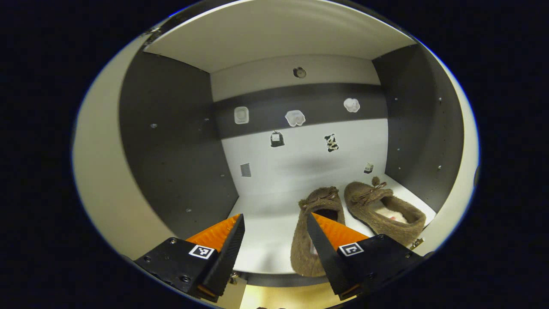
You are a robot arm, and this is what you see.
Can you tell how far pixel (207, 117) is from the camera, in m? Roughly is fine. Roughly 0.29 m from the viewpoint.
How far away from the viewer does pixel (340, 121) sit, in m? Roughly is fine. 0.31 m, roughly.
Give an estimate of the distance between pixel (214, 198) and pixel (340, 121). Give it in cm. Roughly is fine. Straight line: 37 cm.
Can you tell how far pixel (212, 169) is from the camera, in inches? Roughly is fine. Around 11 in.
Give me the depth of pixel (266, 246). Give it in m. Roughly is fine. Roughly 0.20 m from the viewpoint.
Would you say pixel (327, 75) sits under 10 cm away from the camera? no
